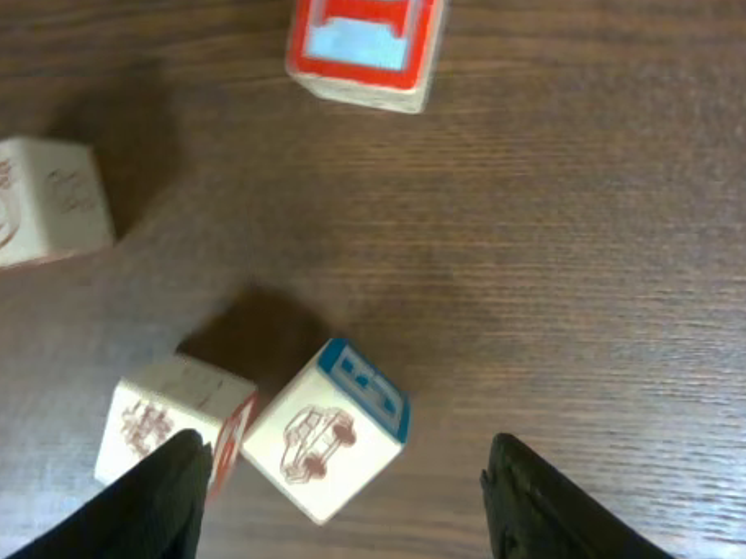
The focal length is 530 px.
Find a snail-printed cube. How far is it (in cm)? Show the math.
Position in the image: (15, 190)
Opposite edges: (4, 140), (34, 263)
Size in pixels = sqrt((34 - 4)**2 + (263 - 140)**2) = 127 px
True size ~ 3.2 cm
Depth = focal length * true size / size in pixels = 530 * 3.2 / 127 = 13.4 cm
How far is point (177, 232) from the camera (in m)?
0.161
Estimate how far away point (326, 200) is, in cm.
15.2
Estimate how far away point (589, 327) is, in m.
0.144
